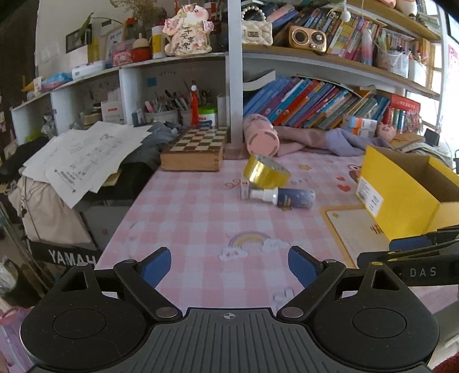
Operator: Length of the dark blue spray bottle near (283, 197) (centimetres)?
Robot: 12 centimetres or so.
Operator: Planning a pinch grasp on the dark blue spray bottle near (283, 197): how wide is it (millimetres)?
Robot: 34 millimetres, roughly.
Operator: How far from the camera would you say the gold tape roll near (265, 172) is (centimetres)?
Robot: It's about 39 centimetres away.
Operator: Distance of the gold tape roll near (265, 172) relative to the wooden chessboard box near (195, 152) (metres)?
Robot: Somewhere around 0.19 metres.
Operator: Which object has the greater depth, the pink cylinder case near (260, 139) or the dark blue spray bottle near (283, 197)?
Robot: The pink cylinder case, by depth.
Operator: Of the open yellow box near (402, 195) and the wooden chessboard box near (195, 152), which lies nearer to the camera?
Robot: Pretty sure it's the open yellow box.
